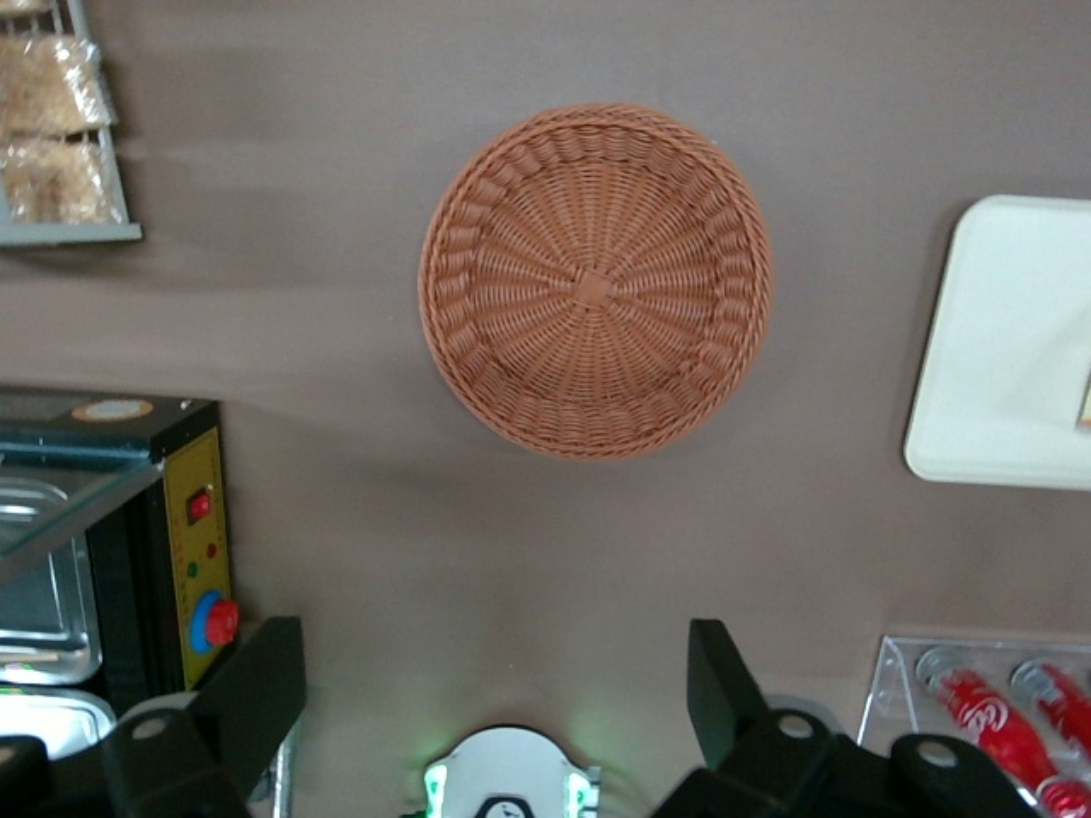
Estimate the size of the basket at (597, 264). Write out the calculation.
Real size ~ 29.2 cm
Edge pixels: (595, 104), (595, 459)
Size in the image = 459 - 104 = 355 px
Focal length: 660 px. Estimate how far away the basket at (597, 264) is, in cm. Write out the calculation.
Depth = focal length * real size / size in the image = 660 * 29.2 / 355 = 54.3 cm
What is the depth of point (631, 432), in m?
0.601
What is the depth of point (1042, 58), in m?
0.547
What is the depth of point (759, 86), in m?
0.553
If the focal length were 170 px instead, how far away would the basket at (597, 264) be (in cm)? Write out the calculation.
Depth = focal length * real size / size in the image = 170 * 29.2 / 355 = 14.0 cm
